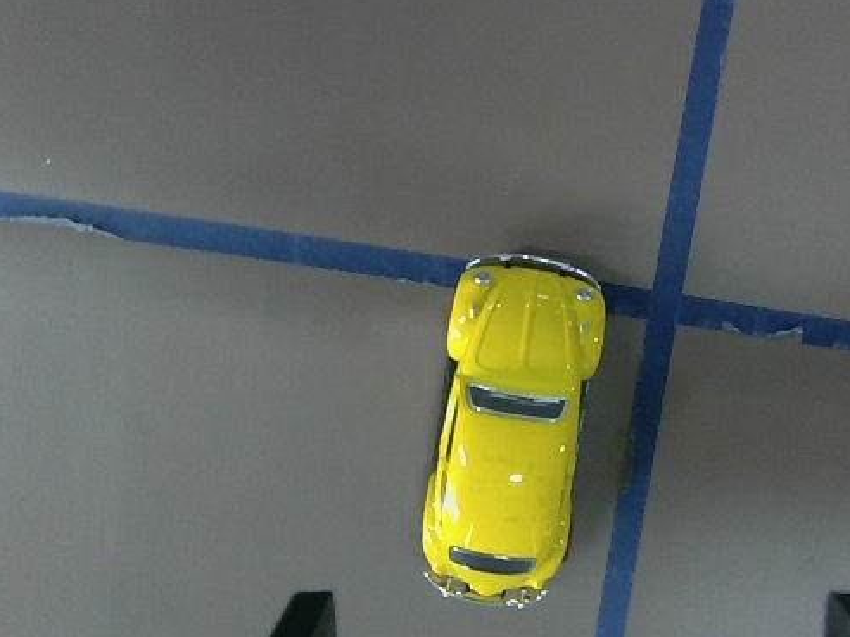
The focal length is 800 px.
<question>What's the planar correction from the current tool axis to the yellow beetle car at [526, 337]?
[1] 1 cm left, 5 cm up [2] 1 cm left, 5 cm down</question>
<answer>[1] 1 cm left, 5 cm up</answer>
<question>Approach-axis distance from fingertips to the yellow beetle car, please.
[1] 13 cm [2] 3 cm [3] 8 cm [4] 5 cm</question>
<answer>[3] 8 cm</answer>
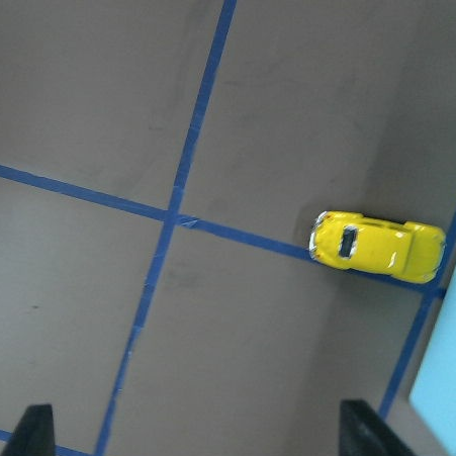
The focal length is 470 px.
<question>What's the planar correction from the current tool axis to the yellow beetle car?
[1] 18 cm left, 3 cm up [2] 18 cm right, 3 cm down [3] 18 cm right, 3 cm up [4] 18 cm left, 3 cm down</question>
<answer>[3] 18 cm right, 3 cm up</answer>
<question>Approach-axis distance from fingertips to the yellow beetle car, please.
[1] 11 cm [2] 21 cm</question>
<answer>[2] 21 cm</answer>
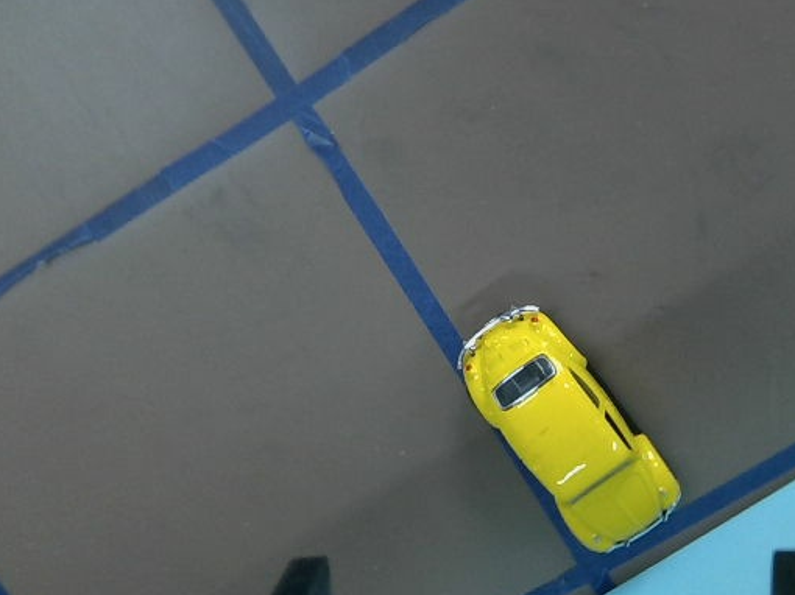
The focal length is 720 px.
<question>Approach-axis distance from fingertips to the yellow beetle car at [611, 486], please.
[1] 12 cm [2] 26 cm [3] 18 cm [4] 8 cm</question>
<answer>[1] 12 cm</answer>
